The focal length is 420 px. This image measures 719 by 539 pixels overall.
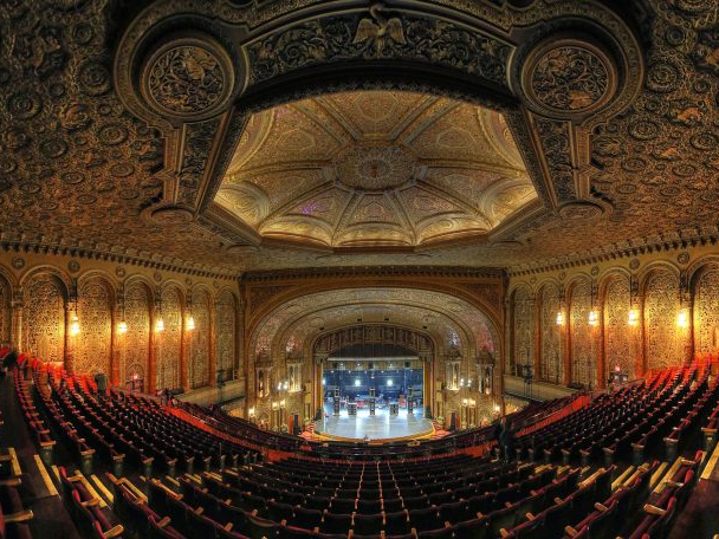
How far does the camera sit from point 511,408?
73.0 feet

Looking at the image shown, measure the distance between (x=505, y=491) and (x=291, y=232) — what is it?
13.0 metres

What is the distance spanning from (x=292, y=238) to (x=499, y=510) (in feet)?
44.0

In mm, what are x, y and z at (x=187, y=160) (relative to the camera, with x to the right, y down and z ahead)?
(-3197, -2040, 8008)

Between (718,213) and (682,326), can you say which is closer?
(718,213)

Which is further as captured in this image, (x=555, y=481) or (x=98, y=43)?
(x=555, y=481)

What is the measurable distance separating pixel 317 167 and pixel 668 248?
12385mm

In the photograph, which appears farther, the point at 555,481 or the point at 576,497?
the point at 555,481

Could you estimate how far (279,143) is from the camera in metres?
10.3

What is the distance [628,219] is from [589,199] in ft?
9.95

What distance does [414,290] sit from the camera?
75.8 ft

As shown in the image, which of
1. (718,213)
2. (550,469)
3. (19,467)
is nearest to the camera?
(19,467)

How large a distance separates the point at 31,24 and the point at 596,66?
602 centimetres

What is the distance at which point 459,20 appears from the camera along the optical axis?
458 centimetres

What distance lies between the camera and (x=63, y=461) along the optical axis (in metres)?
6.82

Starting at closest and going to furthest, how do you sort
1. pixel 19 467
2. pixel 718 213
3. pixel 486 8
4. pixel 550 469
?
1. pixel 486 8
2. pixel 19 467
3. pixel 550 469
4. pixel 718 213

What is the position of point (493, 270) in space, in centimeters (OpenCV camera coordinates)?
(729, 4, 2247)

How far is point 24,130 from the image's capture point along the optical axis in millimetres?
6308

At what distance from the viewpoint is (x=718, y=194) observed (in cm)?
922

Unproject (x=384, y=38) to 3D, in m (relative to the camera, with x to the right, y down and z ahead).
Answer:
(0.31, -2.73, 4.97)

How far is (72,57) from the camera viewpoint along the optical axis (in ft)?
15.6

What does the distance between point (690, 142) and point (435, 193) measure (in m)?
7.66

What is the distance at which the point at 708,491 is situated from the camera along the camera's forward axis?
14.6ft
